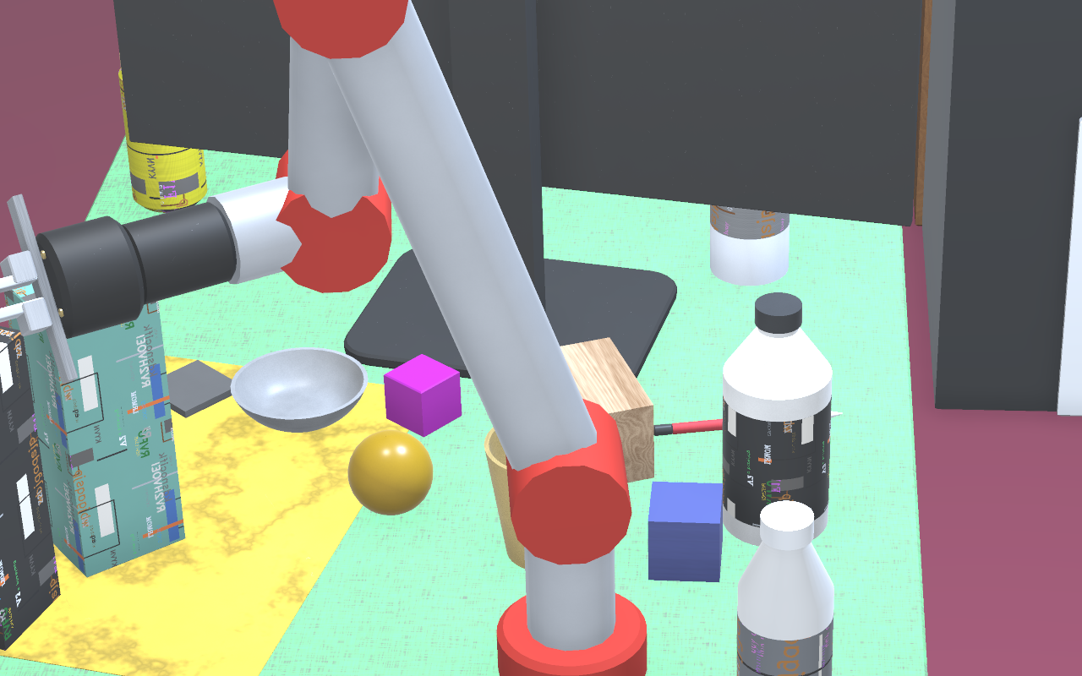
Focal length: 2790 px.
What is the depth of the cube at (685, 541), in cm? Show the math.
Actual span ≈ 6.3 cm
Edges: (685, 482), (685, 580)
Apparent span = 580 − 482 = 98 px
Distance from the camera = focal length × actual span ÷ apparent span = 2790 × 6.3 ÷ 98 = 179.4 cm
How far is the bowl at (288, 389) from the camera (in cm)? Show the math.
Actual span ≈ 9.3 cm
Edges: (231, 389), (364, 389)
Apparent span = 364 − 231 = 133 px
Distance from the camera = focal length × actual span ÷ apparent span = 2790 × 9.3 ÷ 133 = 195.1 cm
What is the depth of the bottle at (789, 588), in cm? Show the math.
Actual span ≈ 5.4 cm
Edges: (737, 588), (833, 589)
Apparent span = √((833 − 737)² + (589 − 588)²) = 96 px
Distance from the camera = focal length × actual span ÷ apparent span = 2790 × 5.4 ÷ 96 = 156.9 cm
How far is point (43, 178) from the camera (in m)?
3.991
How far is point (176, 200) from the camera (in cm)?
222.7
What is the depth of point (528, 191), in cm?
197.4
